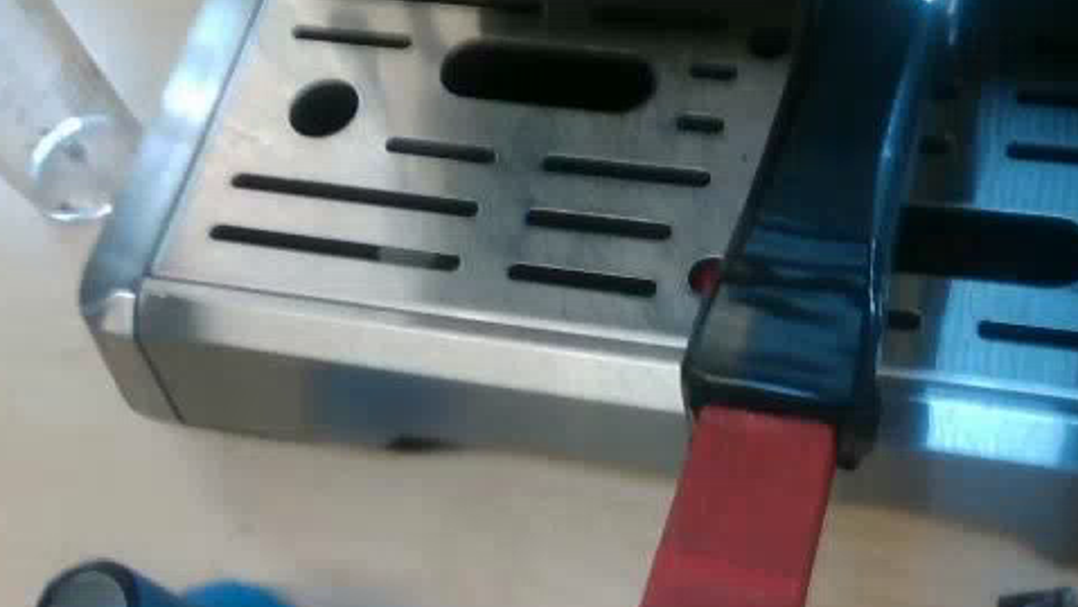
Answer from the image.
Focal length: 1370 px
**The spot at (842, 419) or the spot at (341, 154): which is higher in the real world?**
The spot at (842, 419) is higher.

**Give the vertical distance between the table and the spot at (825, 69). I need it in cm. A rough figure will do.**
Its height is 16 cm.

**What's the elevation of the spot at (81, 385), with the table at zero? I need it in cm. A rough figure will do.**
It's 0 cm up.

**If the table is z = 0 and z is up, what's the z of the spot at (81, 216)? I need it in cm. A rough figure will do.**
Its height is 0 cm.

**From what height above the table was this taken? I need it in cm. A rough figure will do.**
It's 33 cm up.

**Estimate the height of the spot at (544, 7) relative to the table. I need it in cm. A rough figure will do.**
It's 6 cm up.

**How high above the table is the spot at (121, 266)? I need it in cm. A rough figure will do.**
Its height is 6 cm.

